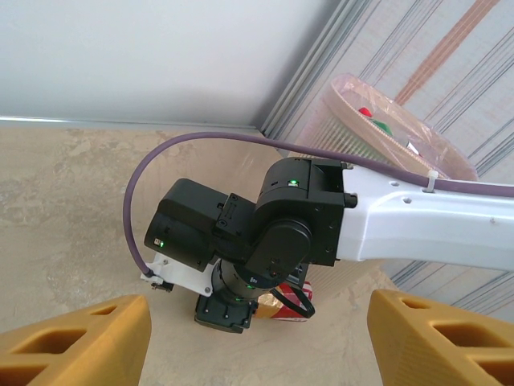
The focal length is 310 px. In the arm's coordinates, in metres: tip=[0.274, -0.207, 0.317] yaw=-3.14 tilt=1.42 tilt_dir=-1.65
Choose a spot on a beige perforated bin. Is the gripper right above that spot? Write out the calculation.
Beige perforated bin: pixel (336, 128)
Spot straight below the gripper: below the image
Error right in the image ≈ 0.120 m
Error up in the image ≈ 0.296 m
Image right, in the arm's axes = (cos(yaw), sin(yaw)) = (cos(-3.14), sin(-3.14)) = (-1.000, -0.002)
Image up, in the arm's axes = (-sin(yaw), cos(yaw)) = (0.002, -1.000)
Move = error right × image right + error up × image up = 0.120 × (-1.000, -0.002) + 0.296 × (0.002, -1.000) = (-0.119, -0.296) m
Goal = tip + move = (0.274, -0.207) + (-0.119, -0.296) = (0.155, -0.503) m
Distance to move = √((-0.119)² + (-0.296)²) = 0.319 m
Lined up (within 0.02 m)? 0.319 ≥ 0.02, so no
